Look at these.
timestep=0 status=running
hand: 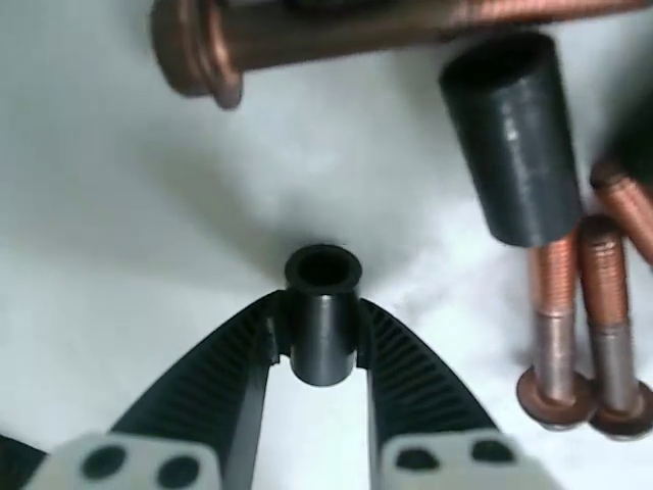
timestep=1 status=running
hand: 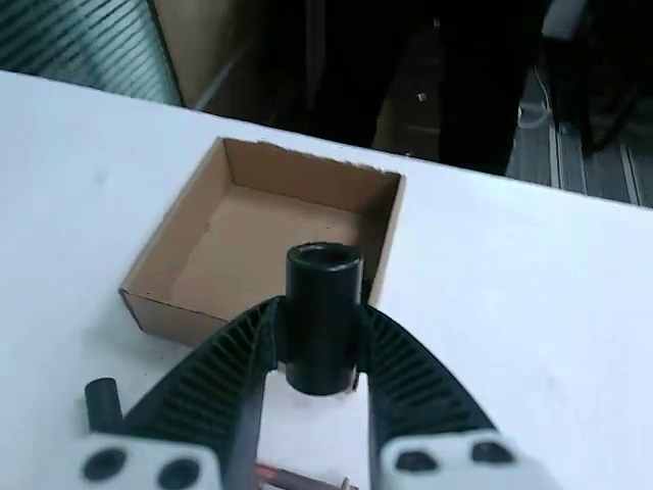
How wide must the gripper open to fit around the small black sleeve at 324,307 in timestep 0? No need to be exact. 2 centimeters.
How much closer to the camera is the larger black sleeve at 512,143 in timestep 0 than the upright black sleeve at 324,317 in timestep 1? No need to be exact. 6 centimeters.
